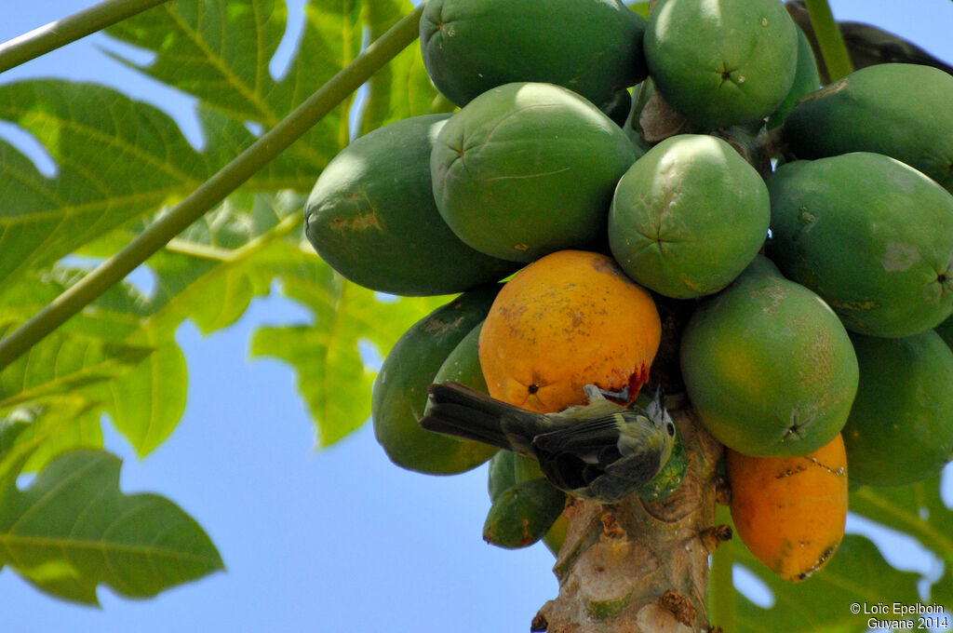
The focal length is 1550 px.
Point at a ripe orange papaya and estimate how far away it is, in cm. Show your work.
Location: (567, 332)
Edge pixels: (481, 365), (652, 303)
Apparent span = sqrt((652 - 481)^2 + (365 - 303)^2) = 182 px
Real span ≈ 11.4 cm
Depth = focal length * real span / apparent span = 1550 * 11.4 / 182 = 97.1 cm
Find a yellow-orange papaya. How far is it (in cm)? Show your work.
Location: (790, 507)
Edge pixels: (785, 458), (798, 580)
Apparent span = sqrt((798 - 785)^2 + (580 - 458)^2) = 123 px
Real span ≈ 8.3 cm
Depth = focal length * real span / apparent span = 1550 * 8.3 / 123 = 104.6 cm
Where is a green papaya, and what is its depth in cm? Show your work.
Location: (393, 218)
Edge pixels: (342, 151), (449, 291)
Apparent span = sqrt((449 - 342)^2 + (291 - 151)^2) = 176 px
Real span ≈ 13.0 cm
Depth = focal length * real span / apparent span = 1550 * 13.0 / 176 = 114.5 cm
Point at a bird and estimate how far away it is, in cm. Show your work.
Location: (564, 437)
Edge pixels: (427, 410), (667, 458)
Apparent span = sqrt((667 - 427)^2 + (458 - 410)^2) = 245 px
Real span ≈ 14.5 cm
Depth = focal length * real span / apparent span = 1550 * 14.5 / 245 = 91.7 cm
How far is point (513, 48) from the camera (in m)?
1.112
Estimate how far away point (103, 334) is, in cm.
167.5
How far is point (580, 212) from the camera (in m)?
1.026
